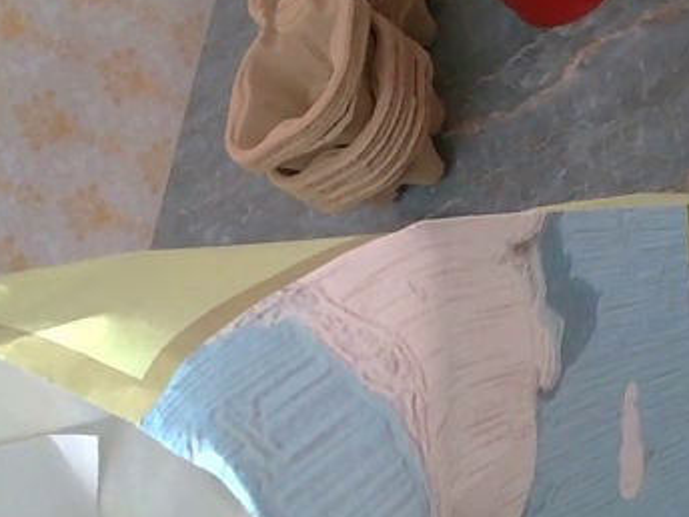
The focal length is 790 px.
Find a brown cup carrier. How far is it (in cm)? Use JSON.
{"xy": [335, 113], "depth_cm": 40.7}
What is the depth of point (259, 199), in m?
0.638
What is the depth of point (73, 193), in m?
0.768
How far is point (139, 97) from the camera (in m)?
0.802
